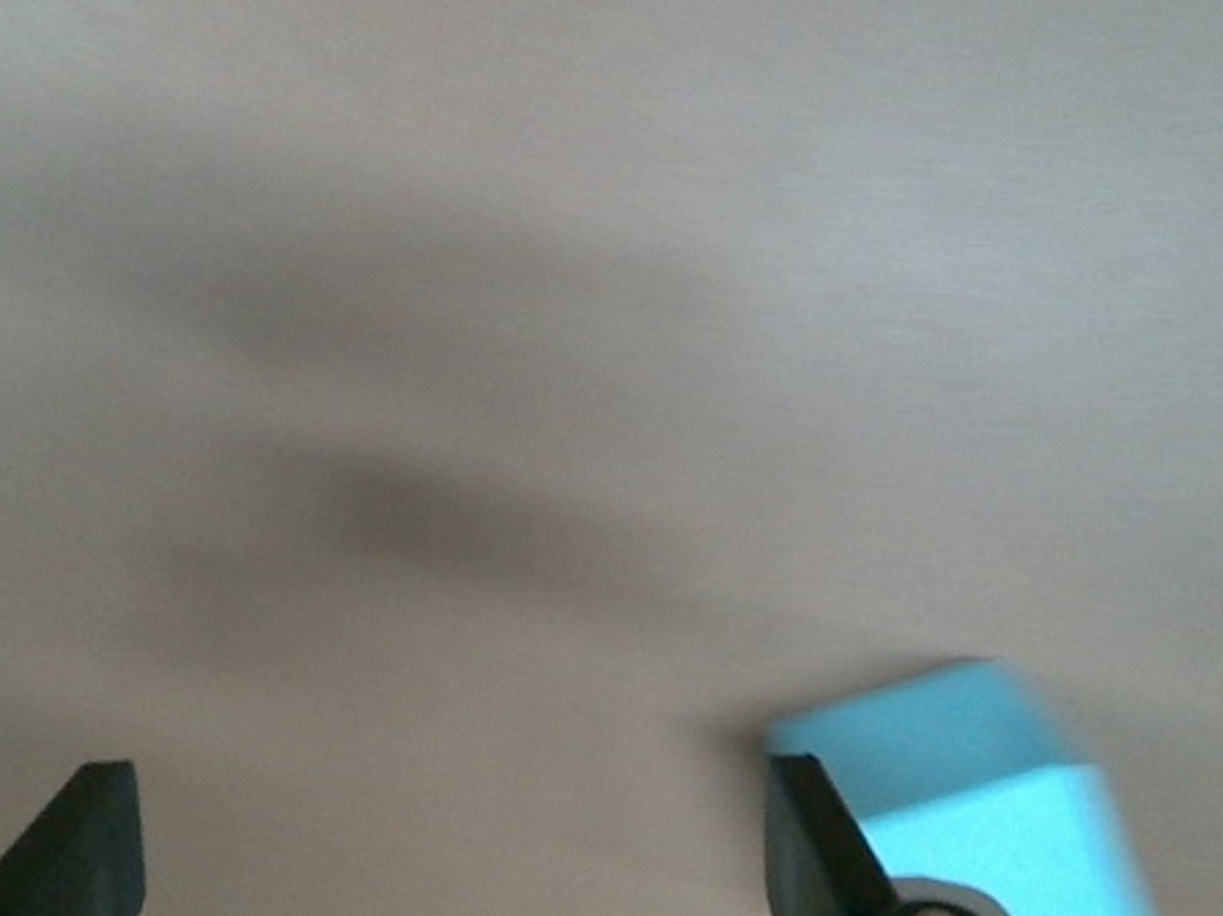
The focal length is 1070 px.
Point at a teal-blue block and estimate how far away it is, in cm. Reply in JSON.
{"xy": [961, 774], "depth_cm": 23.4}
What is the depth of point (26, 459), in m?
0.297
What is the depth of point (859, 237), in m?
0.265
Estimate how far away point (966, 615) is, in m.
0.275
